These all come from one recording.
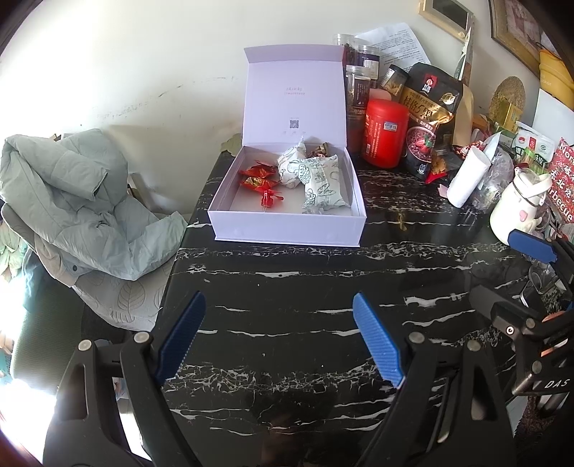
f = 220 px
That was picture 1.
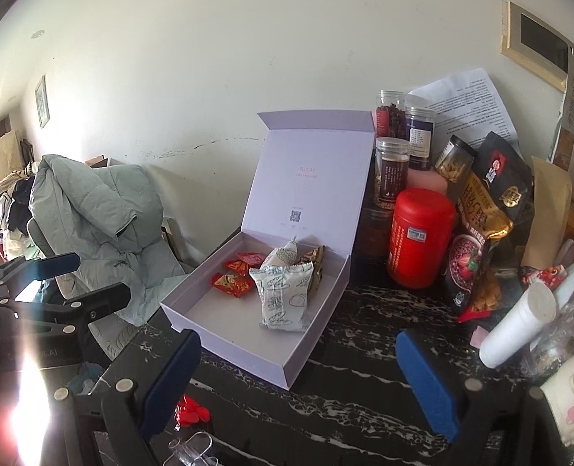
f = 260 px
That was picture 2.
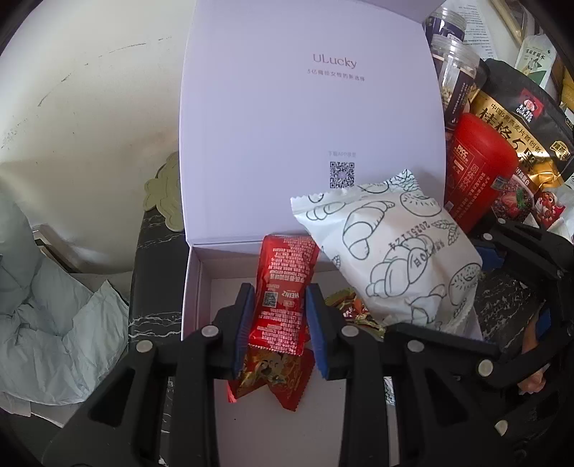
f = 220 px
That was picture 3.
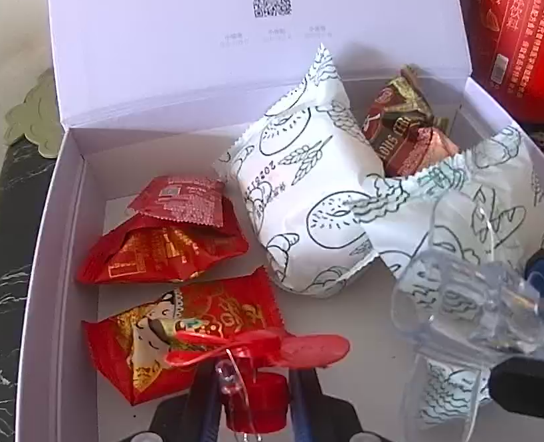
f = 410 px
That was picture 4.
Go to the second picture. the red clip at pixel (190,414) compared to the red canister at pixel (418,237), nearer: The red clip
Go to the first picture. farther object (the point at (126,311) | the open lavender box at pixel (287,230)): The point at (126,311)
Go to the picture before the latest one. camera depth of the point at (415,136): 14.6cm
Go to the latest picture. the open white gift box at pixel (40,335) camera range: 11.9cm
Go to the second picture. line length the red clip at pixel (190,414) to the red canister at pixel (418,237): 39.2cm
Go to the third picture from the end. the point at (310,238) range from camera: 44.0cm
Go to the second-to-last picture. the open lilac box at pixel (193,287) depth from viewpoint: 14.2cm
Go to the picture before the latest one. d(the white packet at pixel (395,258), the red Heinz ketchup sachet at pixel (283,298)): 6.7cm
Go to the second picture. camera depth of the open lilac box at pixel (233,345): 27.7cm
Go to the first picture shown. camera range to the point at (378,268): 29.1cm
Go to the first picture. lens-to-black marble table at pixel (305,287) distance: 27.8cm
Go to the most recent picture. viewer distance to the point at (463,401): 12.4cm
